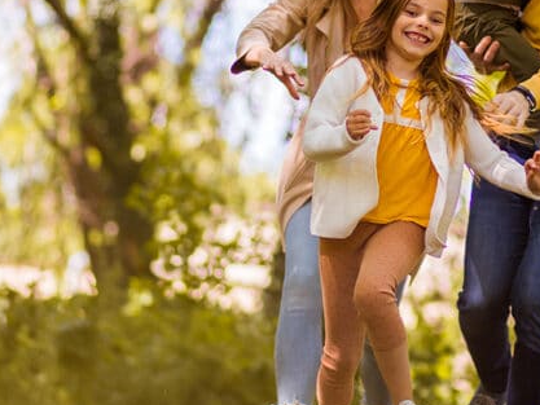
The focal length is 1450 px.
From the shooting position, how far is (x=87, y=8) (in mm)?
14125

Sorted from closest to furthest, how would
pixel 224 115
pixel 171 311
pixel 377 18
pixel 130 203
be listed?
pixel 377 18
pixel 171 311
pixel 130 203
pixel 224 115

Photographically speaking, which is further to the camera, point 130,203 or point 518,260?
point 130,203

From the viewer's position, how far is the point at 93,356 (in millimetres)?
6929

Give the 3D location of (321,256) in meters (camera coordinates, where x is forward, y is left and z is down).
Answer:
(4.37, -0.16, 0.16)

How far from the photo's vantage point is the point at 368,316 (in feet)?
13.7

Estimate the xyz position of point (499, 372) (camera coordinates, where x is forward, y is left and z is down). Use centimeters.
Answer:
(485, -77, 57)

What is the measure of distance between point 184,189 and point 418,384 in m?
1.81

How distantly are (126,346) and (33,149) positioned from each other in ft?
28.0

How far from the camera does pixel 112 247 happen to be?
45.2 ft

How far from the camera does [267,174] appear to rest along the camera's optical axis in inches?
633

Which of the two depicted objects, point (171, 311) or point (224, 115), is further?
point (224, 115)

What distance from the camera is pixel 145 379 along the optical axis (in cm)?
684

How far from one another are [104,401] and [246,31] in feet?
8.63

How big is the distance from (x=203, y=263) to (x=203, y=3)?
25.3 feet

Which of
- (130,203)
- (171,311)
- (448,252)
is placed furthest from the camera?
(448,252)

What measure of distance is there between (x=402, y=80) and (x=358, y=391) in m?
2.68

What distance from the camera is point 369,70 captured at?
4341 millimetres

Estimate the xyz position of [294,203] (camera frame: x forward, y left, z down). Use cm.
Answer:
(484, -8, 0)

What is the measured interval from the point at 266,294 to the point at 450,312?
191cm

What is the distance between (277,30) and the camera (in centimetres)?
485

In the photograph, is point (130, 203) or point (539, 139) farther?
point (130, 203)

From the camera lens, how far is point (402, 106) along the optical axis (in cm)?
434
